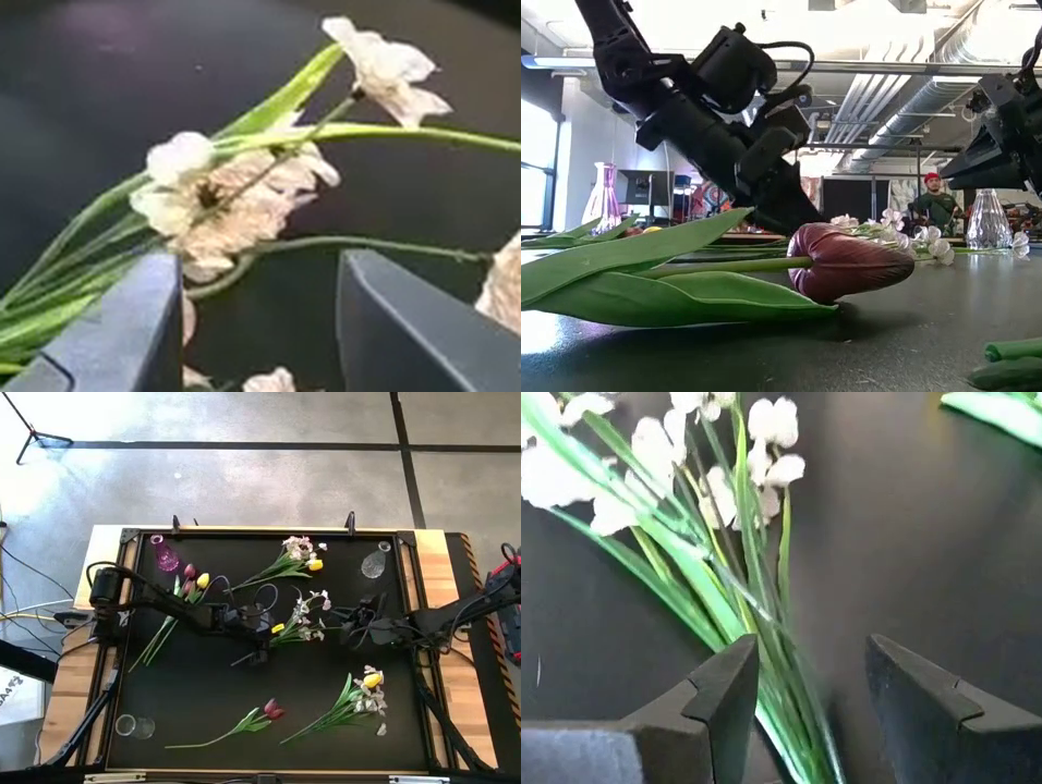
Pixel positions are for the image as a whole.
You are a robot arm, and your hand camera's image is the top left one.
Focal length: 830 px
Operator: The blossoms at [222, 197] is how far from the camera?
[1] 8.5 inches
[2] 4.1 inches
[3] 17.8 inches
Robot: 1
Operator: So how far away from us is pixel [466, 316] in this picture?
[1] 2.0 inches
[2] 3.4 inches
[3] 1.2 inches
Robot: 2
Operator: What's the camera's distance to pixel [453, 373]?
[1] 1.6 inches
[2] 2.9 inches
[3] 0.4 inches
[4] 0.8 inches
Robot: 2
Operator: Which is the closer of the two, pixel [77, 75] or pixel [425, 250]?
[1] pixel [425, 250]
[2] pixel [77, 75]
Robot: 1
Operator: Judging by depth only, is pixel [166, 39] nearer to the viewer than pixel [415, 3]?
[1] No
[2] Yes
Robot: 1
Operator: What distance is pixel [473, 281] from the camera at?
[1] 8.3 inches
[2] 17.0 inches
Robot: 1
